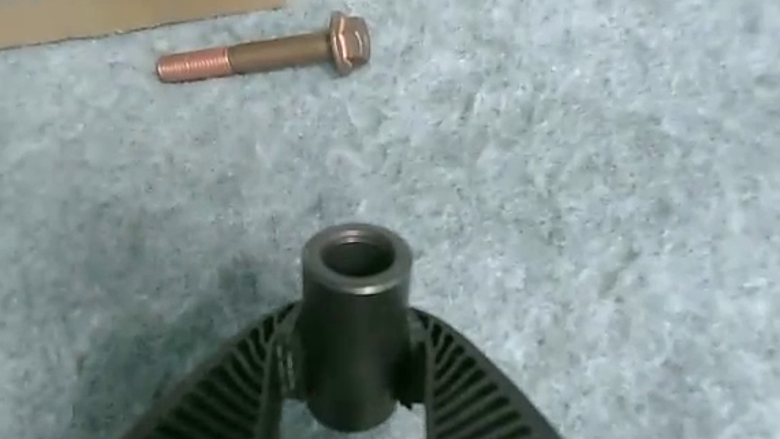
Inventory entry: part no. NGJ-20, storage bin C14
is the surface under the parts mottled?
Yes, mottled blue-grey
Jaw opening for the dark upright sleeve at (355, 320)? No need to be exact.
2cm
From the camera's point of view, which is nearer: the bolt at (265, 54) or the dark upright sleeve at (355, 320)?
The dark upright sleeve
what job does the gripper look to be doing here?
Holding a metal sleeve upright
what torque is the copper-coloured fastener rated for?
Can't tell its torque rating from a photo.
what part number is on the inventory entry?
The entry lists part number NGJ-20.
